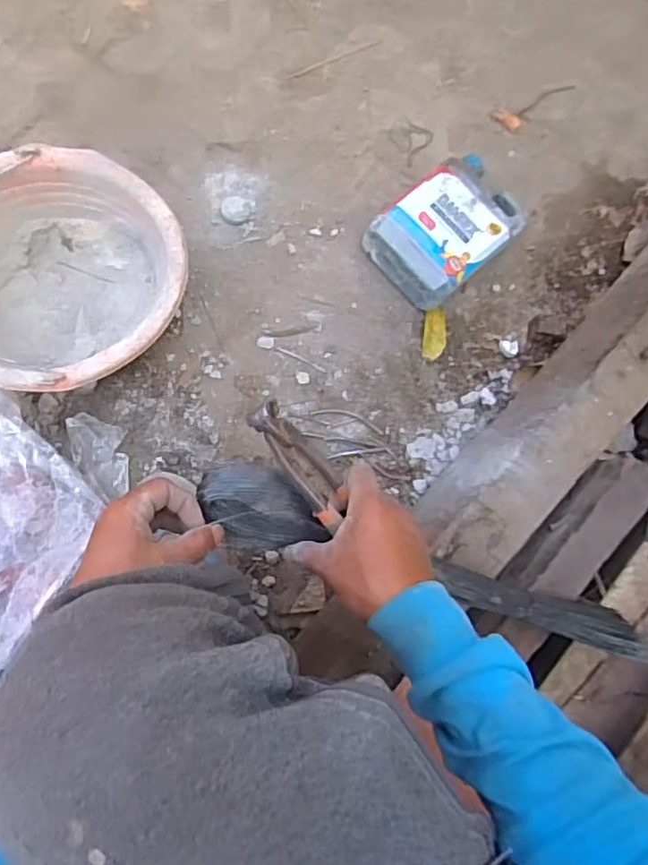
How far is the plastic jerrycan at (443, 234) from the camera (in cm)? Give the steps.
Edge pixels: (397, 289), (503, 193)
Real size ≈ 17.8 cm
Size in the image = √((503 - 397)² + (289 - 193)²) = 143 px
Focal length ≈ 640 px
Distance = focal length · real size / size in the image = 640 · 17.8 / 143 = 79.7 cm
